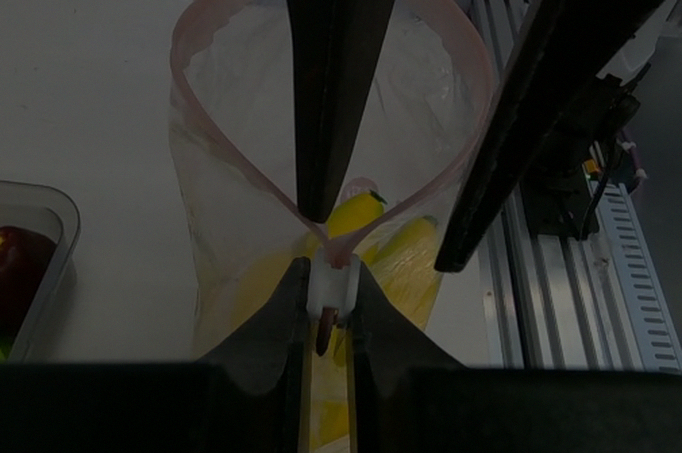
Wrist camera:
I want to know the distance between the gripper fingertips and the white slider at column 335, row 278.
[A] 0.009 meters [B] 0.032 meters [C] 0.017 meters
[B]
